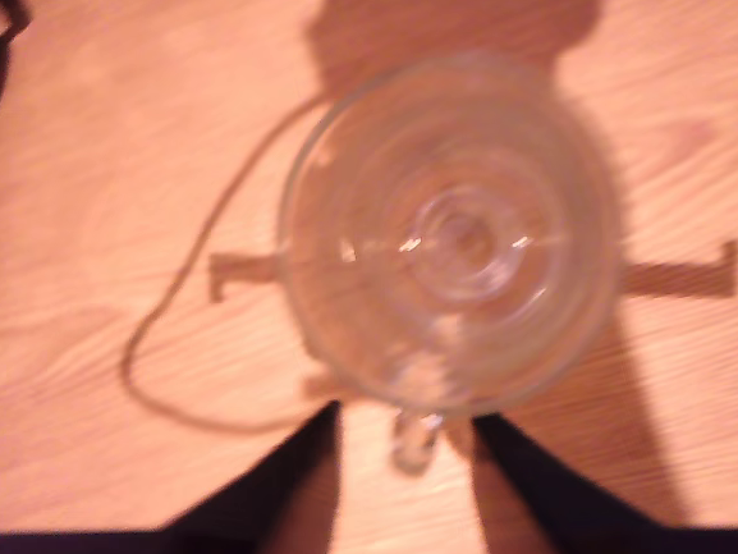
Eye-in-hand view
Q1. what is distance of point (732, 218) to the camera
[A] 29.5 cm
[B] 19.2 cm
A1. B

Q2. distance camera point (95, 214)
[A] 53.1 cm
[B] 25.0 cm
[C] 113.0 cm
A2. B

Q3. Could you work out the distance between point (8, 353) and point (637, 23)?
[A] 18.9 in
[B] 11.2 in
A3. B

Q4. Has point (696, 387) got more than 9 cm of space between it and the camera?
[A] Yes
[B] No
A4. A

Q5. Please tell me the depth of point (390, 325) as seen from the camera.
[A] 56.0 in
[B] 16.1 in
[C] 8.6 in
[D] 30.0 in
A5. C

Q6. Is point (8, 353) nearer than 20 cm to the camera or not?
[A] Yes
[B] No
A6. B

